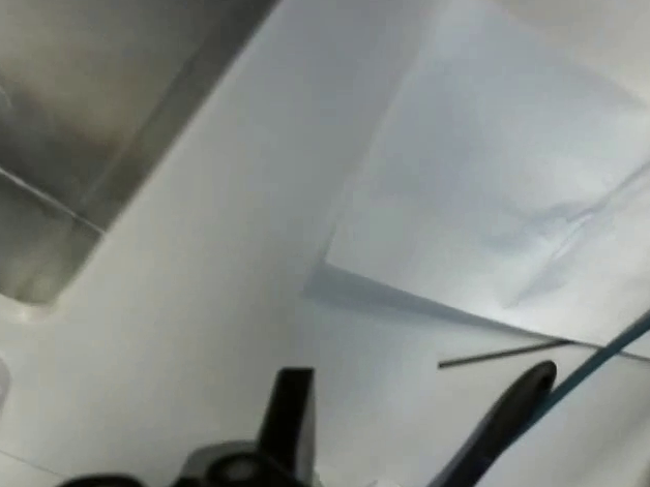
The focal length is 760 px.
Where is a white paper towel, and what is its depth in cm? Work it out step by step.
Pixel: (547, 200)
Endpoints: (503, 322), (613, 83)
Size in pixels = sqrt((613 - 503)^2 + (322 - 83)^2) = 263 px
Real size: about 16.5 cm
Depth = focal length * real size / size in pixels = 760 * 16.5 / 263 = 47.7 cm
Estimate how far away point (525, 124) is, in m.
0.446
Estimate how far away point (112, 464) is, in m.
0.536
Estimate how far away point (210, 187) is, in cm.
44.0
